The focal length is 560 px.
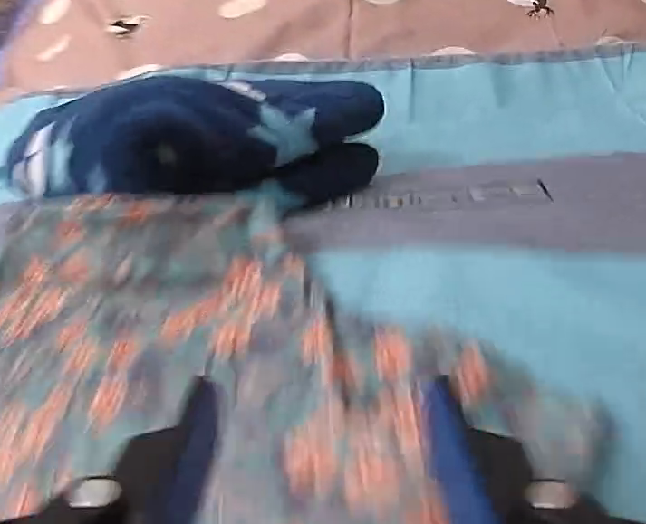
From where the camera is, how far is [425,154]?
47.3cm

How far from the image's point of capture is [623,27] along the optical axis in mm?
588

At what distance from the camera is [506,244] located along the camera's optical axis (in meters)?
0.279

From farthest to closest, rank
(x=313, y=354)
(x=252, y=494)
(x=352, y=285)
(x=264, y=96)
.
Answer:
(x=264, y=96) → (x=352, y=285) → (x=313, y=354) → (x=252, y=494)

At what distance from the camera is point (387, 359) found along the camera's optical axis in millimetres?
225

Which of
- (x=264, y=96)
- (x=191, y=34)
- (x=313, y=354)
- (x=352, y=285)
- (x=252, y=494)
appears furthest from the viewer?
(x=191, y=34)

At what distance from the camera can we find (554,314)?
23.3 centimetres

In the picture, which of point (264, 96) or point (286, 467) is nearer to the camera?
point (286, 467)

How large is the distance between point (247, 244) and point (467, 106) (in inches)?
14.88

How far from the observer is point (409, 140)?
0.519 m

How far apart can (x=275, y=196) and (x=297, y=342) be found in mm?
129

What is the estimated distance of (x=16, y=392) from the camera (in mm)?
252

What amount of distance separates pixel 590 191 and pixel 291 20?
0.495 metres

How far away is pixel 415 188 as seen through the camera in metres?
0.372

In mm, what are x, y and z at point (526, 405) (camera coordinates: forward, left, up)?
(195, -77, -55)

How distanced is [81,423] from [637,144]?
0.431 meters

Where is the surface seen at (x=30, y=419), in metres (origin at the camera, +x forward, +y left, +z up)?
(0.238, 0.143, -0.078)

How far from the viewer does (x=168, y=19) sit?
30.36 inches

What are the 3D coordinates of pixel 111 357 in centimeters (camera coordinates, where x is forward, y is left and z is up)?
(26.0, 10.5, -4.8)

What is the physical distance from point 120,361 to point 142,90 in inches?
6.44

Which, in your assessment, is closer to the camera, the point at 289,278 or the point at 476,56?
the point at 289,278

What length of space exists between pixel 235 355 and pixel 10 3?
48.80 inches

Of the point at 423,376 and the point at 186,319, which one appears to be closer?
the point at 423,376
